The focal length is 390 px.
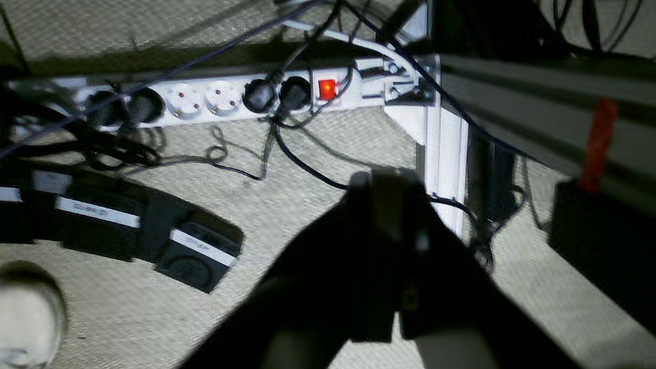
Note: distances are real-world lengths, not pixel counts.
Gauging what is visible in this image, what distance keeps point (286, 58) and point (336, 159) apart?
163mm

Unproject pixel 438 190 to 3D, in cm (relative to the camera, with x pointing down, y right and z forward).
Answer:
(0.8, 16.0, 54.0)

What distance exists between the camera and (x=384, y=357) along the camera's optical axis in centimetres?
67.5

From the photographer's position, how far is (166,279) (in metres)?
0.668

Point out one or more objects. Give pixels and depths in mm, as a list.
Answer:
- white shoe (15, 336): 632 mm
- white power strip (214, 99): 486 mm

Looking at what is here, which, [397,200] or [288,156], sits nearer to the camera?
[397,200]

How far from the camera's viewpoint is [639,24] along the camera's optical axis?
0.518 metres

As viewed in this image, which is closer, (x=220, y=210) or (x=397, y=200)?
(x=397, y=200)

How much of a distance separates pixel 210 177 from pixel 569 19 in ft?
1.878

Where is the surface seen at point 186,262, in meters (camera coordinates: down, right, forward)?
(0.123, -0.217, 0.630)

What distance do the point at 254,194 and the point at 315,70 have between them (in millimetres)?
233

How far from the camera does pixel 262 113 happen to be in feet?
1.596

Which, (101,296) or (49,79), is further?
(101,296)

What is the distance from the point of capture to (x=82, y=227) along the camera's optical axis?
598 millimetres

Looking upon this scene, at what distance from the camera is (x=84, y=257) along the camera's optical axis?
650 millimetres

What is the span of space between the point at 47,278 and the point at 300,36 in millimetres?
545

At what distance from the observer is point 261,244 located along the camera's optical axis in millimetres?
649

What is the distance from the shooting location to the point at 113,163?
22.82 inches
